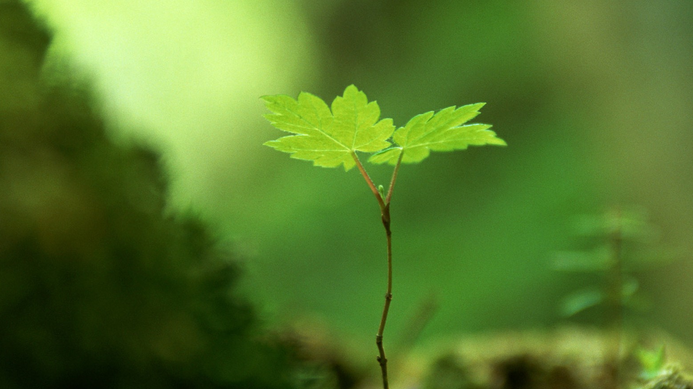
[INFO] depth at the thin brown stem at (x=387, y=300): 18.7 centimetres
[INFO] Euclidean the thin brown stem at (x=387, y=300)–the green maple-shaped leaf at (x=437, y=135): 5.2 centimetres
